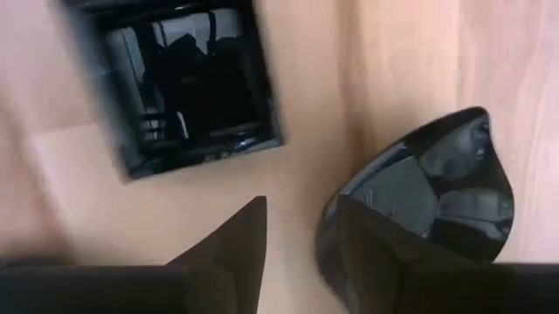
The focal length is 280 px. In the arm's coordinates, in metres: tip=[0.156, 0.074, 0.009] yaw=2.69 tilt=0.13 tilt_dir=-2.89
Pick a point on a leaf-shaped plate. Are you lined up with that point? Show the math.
Leaf-shaped plate: pixel (433, 188)
Going straight down, the gripper lands at: (293, 182)
Error right in the image ~ 0.053 m
Error up in the image ~ 0.006 m, after correcting for the viewing angle (in raw pixels, the point is below the landing spot)
Image right, in the arm's axes = (cos(yaw), sin(yaw)) = (cos(2.69), sin(2.69)) = (-0.900, 0.436)
Image up, in the arm's axes = (-sin(yaw), cos(yaw)) = (-0.436, -0.900)
Move = error right * image right + error up * image up = 0.053 * (-0.900, 0.436) + 0.006 * (-0.436, -0.900) = (-0.050, 0.018) m
Goal = tip + move = (0.156, 0.074) + (-0.050, 0.018) = (0.106, 0.092) m
Distance to move = sqrt((-0.050)**2 + 0.018**2) = 0.053 m
Lined up (within 0.02 m)? 0.053 >= 0.02, so no
